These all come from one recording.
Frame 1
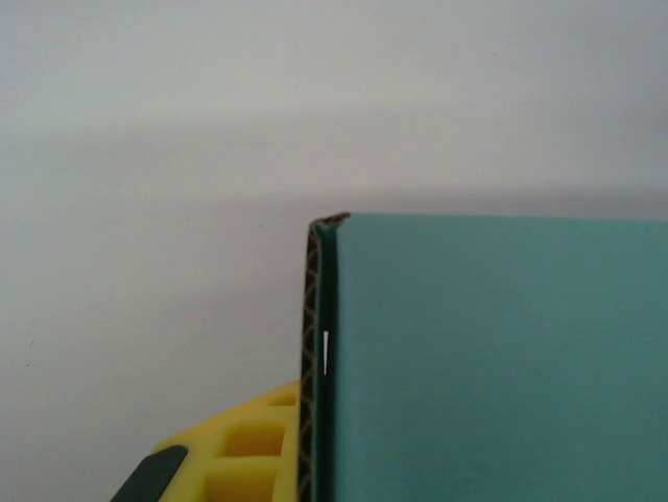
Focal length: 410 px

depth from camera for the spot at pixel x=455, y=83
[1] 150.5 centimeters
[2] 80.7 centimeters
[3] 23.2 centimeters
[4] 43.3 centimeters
3
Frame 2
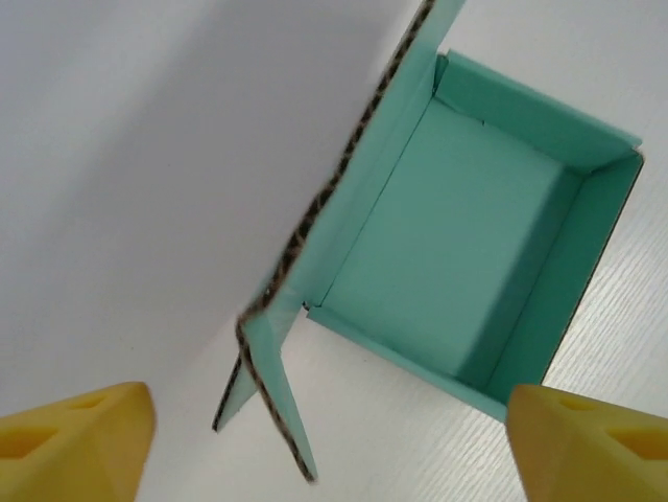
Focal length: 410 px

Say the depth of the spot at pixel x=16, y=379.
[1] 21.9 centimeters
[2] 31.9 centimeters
1
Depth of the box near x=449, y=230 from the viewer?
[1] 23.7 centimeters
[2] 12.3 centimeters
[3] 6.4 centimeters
1
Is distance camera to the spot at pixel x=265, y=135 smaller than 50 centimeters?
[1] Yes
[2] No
1
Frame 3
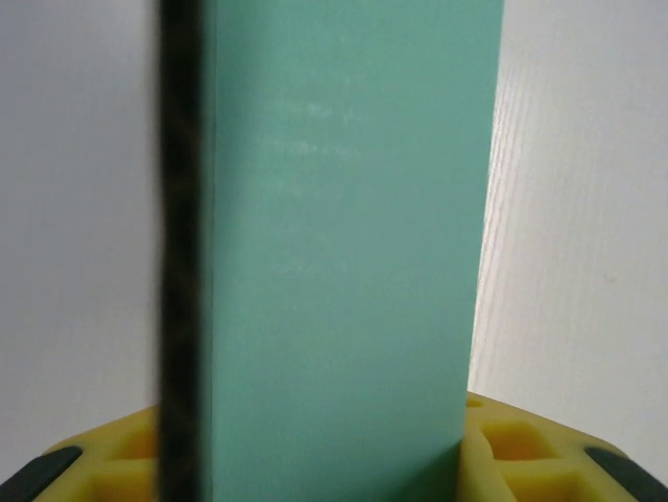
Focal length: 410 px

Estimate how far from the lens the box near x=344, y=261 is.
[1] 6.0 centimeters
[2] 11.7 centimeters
1
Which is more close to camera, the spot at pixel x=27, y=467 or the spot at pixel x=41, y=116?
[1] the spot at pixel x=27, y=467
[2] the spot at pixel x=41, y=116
1
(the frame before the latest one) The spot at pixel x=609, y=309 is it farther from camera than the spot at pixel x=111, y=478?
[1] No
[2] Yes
2
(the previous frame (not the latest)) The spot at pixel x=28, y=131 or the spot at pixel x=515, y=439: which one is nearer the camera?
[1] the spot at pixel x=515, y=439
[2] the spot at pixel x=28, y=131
1
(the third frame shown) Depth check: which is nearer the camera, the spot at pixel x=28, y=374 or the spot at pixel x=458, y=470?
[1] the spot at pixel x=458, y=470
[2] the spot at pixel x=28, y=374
1
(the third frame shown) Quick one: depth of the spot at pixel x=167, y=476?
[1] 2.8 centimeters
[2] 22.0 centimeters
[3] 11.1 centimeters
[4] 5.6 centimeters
4
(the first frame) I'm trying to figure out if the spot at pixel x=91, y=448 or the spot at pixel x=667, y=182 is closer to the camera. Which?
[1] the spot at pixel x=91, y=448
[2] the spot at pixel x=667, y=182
1
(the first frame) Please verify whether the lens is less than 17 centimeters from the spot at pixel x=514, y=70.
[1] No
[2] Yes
1
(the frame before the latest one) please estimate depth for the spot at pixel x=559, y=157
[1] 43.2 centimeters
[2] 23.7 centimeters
2
